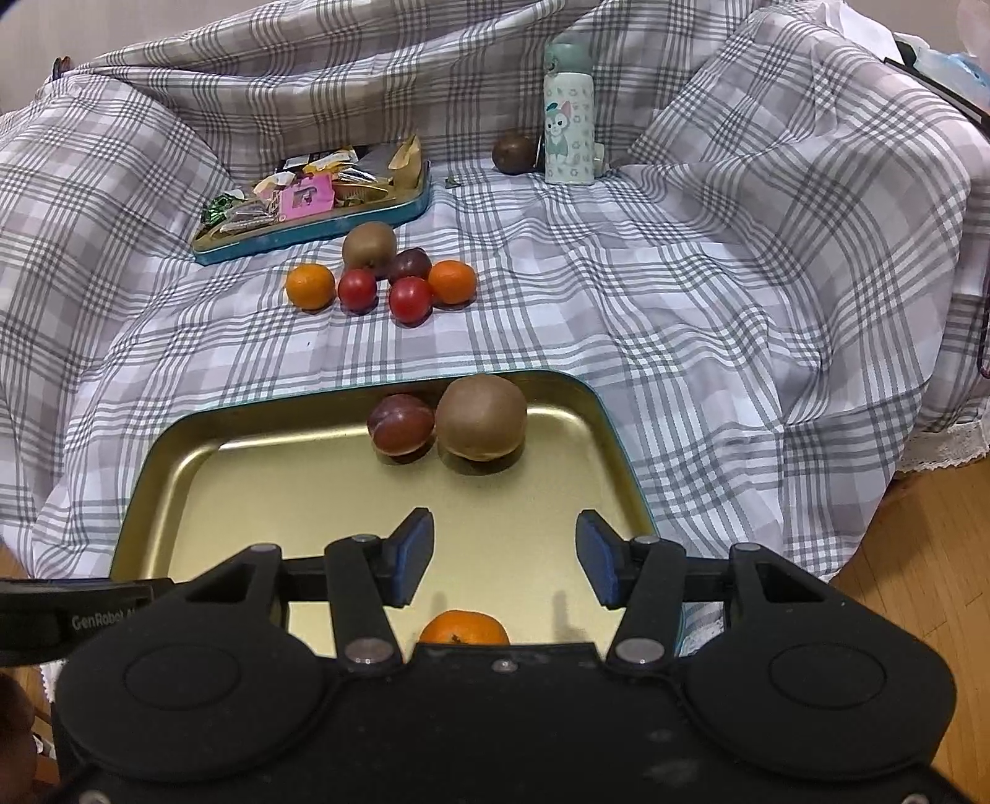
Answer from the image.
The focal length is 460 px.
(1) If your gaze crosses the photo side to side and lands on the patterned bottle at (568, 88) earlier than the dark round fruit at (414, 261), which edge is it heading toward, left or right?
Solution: left
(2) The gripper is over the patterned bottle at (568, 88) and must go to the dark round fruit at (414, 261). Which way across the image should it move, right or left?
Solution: left
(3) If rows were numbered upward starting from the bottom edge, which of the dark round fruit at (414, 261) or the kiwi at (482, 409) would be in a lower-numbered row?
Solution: the kiwi
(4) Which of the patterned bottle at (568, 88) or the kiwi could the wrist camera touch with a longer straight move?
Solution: the patterned bottle
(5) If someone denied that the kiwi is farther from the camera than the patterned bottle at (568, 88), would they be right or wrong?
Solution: right
